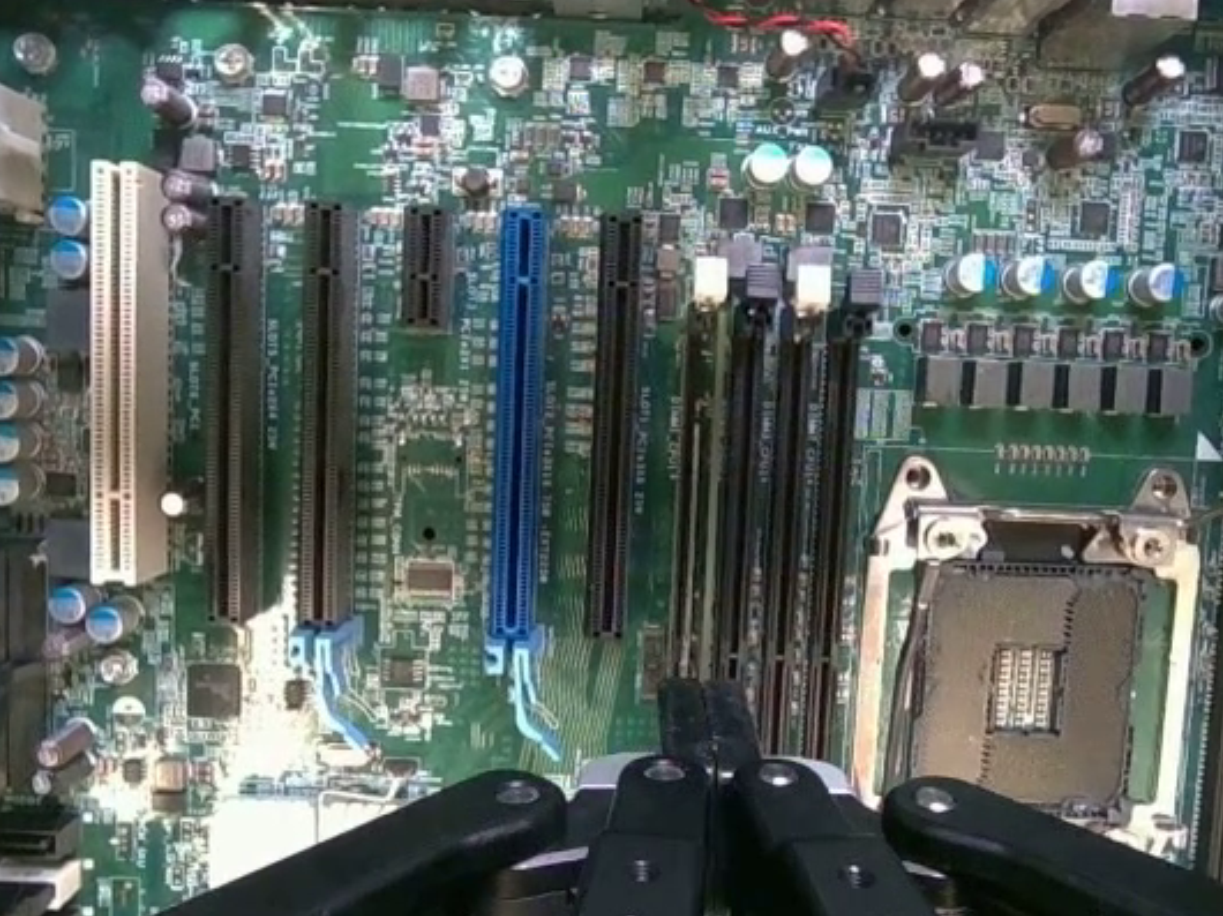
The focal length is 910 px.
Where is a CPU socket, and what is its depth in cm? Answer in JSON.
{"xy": [1030, 654], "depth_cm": 20.3}
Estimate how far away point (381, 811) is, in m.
0.203
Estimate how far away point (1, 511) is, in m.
0.195
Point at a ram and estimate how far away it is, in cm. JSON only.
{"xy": [693, 469], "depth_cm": 19.7}
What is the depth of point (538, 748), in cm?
20.3
